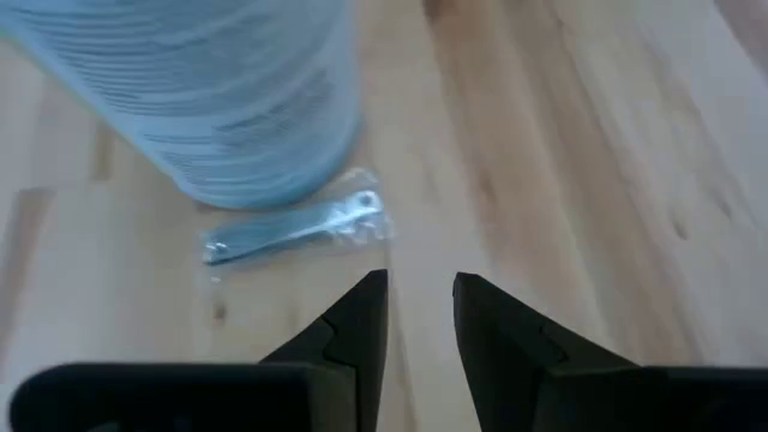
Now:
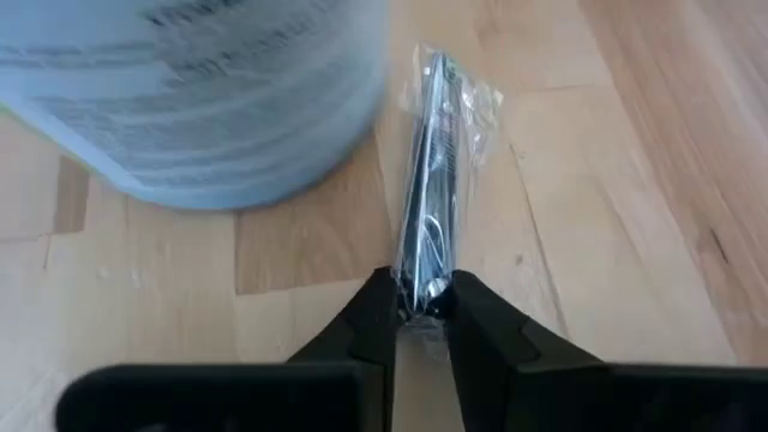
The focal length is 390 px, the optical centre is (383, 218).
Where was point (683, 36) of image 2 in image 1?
[468, 111]
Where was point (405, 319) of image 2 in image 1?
moved
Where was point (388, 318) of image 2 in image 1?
on the gripper
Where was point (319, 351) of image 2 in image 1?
on the gripper
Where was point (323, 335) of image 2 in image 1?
on the gripper
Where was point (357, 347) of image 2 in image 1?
on the gripper
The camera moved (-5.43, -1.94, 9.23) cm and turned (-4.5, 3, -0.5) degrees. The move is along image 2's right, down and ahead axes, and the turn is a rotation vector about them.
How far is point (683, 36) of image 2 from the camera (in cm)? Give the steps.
Match in image 1: (468, 111)
Lens distortion: small
Without the rotation = (468, 111) rotated by (4.5, -3, 0.5) degrees = (450, 79)
Shift in x = 450 - 683 = -233 px
Pixels from centre = 450 - 383 = 67 px
Depth = (focal length × move right - pixels from centre × move ahead) / shift = (390 × (-5.43) - 67 × 9.23) / (-233) = (-2117.7 - 618.41) / (-233) = -2736.11 / (-233) = 11.7 cm
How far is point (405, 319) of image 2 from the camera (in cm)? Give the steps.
Match in image 1: it moved, so can't triangulate
Depth by eye ≈ 8.4 cm
